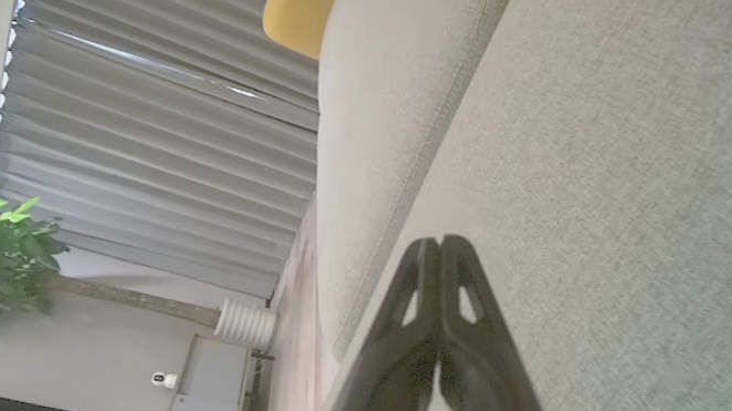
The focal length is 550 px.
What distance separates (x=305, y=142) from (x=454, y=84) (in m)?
3.43

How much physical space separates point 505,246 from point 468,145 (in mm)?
111

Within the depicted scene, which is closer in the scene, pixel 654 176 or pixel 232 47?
pixel 654 176

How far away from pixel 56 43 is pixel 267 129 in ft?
4.46

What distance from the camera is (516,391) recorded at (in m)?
0.07

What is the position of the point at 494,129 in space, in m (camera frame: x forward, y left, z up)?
(0.307, -0.073, 0.044)

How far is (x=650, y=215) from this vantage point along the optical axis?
16.8 cm

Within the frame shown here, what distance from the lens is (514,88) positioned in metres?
0.30

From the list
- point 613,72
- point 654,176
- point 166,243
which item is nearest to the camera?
point 654,176

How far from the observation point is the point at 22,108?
3781 millimetres

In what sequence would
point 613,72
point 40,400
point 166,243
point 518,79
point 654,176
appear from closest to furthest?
point 654,176 → point 613,72 → point 518,79 → point 40,400 → point 166,243

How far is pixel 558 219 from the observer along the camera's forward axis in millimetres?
213

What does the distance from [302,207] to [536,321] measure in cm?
400.9

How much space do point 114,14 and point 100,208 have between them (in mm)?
1359

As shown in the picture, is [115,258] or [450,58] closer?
[450,58]

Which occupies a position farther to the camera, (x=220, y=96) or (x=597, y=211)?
(x=220, y=96)

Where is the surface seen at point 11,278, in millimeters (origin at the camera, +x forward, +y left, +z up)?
(3341, 2005, -419)

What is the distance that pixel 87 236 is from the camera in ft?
13.78

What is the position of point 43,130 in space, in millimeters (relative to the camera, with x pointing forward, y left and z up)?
(3850, 2101, 495)

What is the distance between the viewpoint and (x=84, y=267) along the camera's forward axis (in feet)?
13.43

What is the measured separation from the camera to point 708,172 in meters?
0.15

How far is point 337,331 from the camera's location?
28.73 inches

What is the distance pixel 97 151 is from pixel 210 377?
5.944ft
